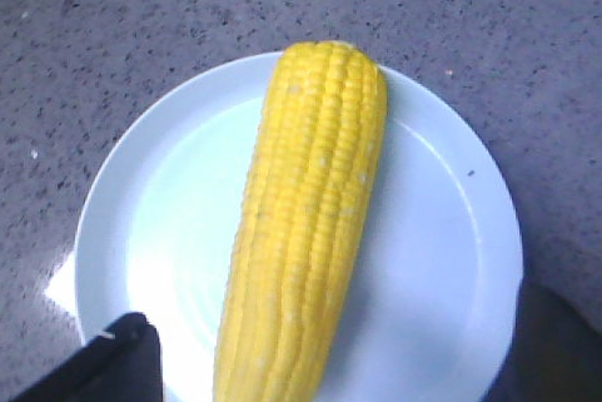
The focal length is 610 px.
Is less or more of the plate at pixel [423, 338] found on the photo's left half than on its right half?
less
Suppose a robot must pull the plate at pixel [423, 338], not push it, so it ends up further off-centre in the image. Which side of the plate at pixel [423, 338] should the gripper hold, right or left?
right
